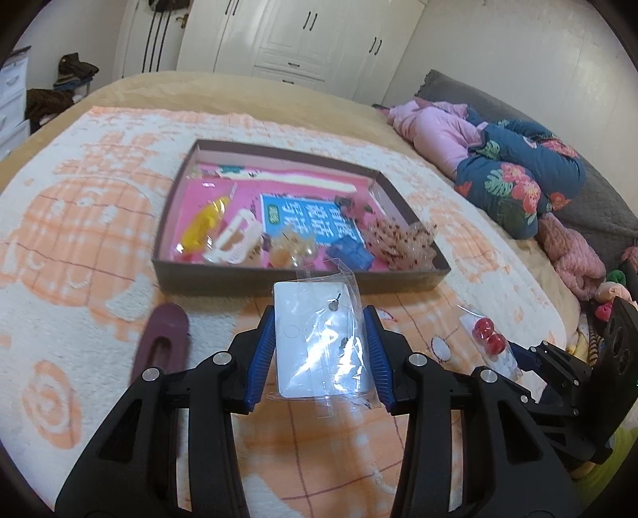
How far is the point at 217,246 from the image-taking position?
18.3cm

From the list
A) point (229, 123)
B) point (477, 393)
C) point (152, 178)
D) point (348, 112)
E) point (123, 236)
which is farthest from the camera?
point (348, 112)

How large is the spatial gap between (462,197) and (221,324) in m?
0.795

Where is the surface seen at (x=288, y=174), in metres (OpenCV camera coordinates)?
(-0.045, -0.119, 0.353)

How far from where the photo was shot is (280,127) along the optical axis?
19.24 inches

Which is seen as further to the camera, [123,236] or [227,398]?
[123,236]

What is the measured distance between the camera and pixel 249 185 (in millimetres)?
303

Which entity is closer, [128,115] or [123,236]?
[123,236]

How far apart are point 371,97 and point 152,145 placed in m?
2.888

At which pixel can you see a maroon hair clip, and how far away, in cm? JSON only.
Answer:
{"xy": [161, 346], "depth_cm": 12.2}

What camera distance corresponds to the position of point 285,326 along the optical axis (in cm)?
10.7

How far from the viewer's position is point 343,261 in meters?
0.236

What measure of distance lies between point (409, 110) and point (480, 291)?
3.594 ft

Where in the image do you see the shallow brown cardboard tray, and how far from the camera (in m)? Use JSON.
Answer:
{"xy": [233, 279], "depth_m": 0.172}

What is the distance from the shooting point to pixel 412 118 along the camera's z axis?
92.2cm

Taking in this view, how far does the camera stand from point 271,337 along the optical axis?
9.9cm

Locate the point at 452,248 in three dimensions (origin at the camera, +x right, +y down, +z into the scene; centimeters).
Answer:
(22.7, -1.0, 37.5)

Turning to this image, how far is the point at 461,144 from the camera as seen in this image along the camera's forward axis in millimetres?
760

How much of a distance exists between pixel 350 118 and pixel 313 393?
3.477ft

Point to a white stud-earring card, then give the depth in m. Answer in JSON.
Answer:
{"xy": [315, 342], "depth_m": 0.102}
